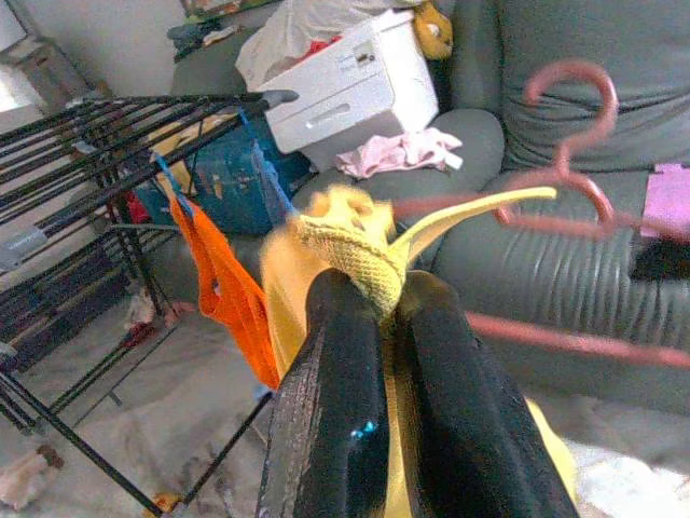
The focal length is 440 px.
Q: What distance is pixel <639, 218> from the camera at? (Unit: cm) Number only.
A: 91
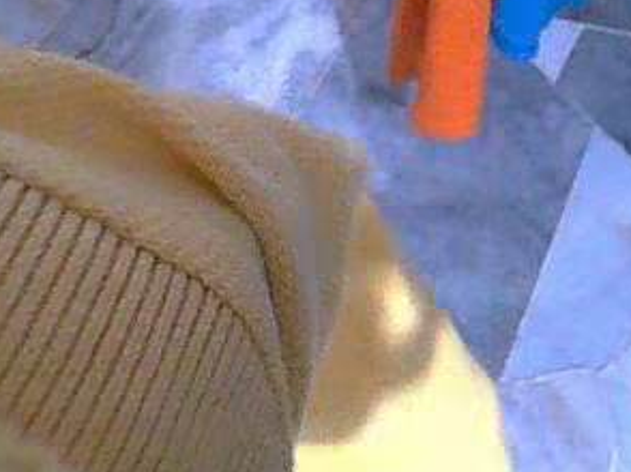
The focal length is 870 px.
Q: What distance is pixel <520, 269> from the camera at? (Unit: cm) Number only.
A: 86
